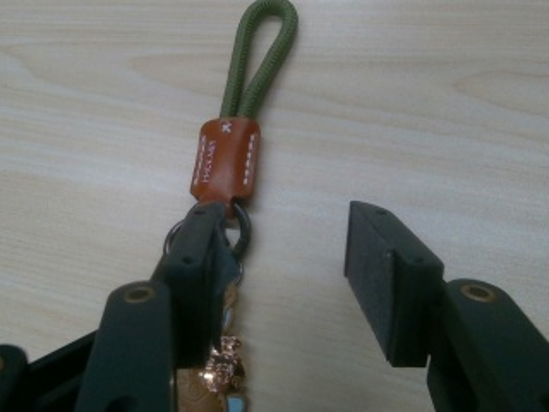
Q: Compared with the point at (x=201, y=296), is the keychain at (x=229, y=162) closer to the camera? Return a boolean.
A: False
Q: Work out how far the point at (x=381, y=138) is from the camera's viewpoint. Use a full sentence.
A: From the lens, the point at (x=381, y=138) is about 0.148 metres away.
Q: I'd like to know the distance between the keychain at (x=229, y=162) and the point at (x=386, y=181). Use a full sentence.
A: The segment joining the keychain at (x=229, y=162) and the point at (x=386, y=181) has a length of 0.060 metres.
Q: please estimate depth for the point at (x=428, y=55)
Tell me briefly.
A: The camera depth at the point at (x=428, y=55) is 0.156 metres.
